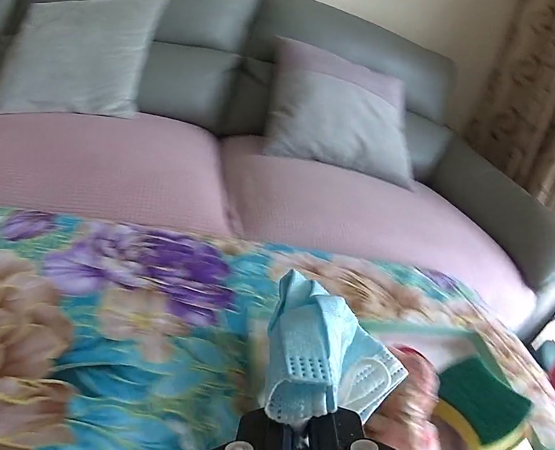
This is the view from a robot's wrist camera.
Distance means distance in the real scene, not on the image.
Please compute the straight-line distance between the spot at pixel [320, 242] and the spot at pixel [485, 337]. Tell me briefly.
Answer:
Around 28.6 centimeters, point to point.
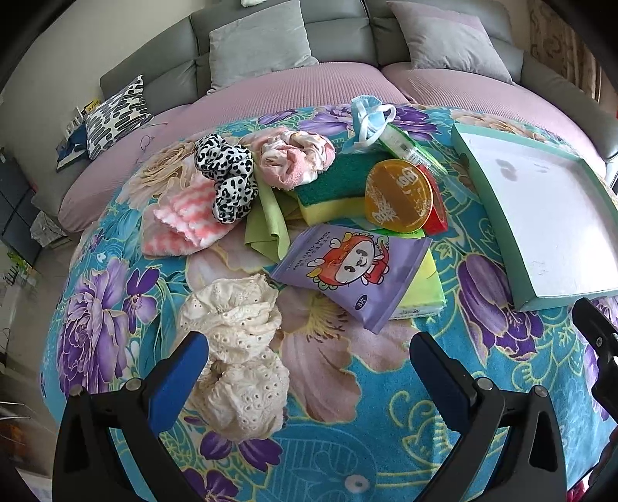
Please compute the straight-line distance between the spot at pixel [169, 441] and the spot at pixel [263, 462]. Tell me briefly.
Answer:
Around 8.0 centimeters, point to point.
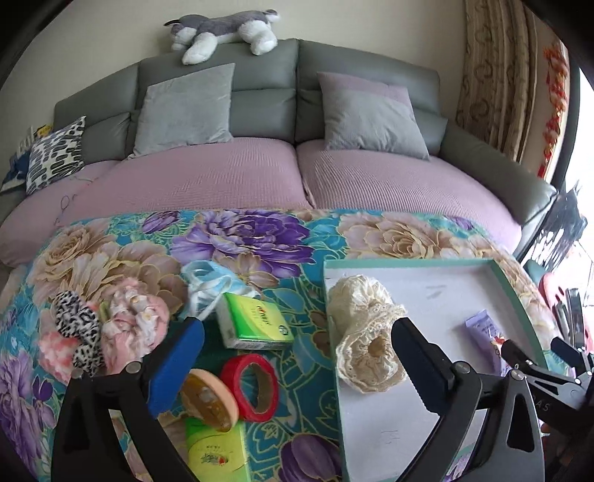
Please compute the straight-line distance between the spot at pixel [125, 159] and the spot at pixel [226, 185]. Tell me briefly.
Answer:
Around 56.9 centimeters, point to point.
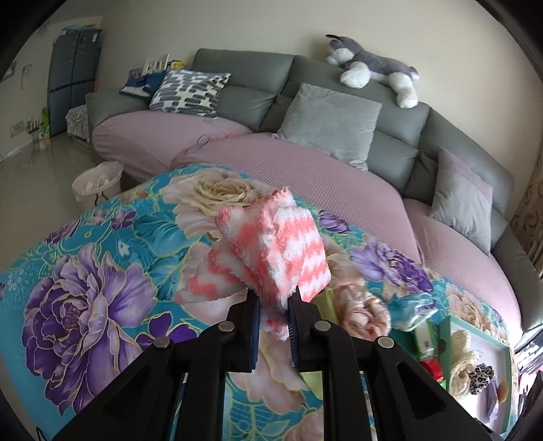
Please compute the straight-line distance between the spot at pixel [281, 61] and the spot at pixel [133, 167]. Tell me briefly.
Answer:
Around 98.1 centimeters, point to point.
